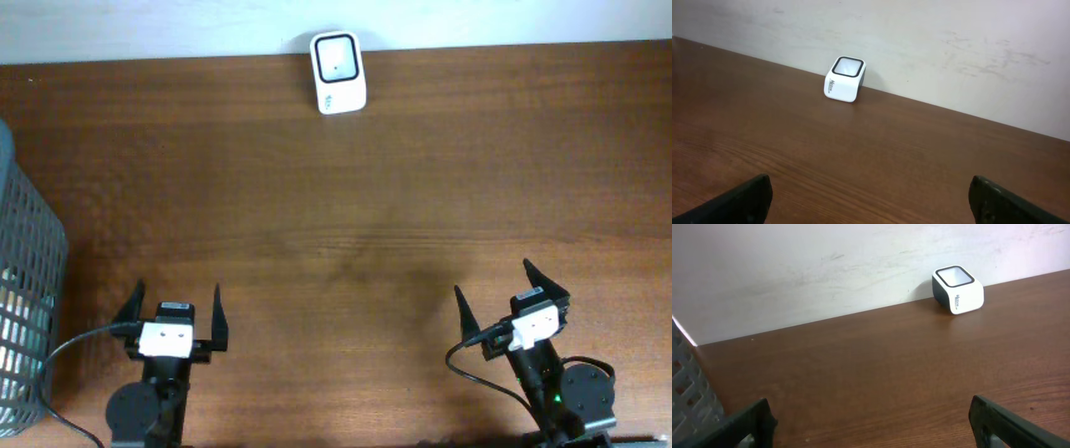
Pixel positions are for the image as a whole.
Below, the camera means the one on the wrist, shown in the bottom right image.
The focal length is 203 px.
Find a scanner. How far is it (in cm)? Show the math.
Location: (957, 289)
Opposite edges: (933, 295), (980, 283)
Apparent span = sqrt((980 - 933)**2 + (295 - 283)**2) = 49 px
True span ~ 12.1 cm
Depth = focal length * true span / apparent span = 203 * 12.1 / 49 = 50.1 cm
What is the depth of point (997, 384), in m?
0.302
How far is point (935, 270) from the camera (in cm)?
54.0
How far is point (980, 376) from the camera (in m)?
0.323
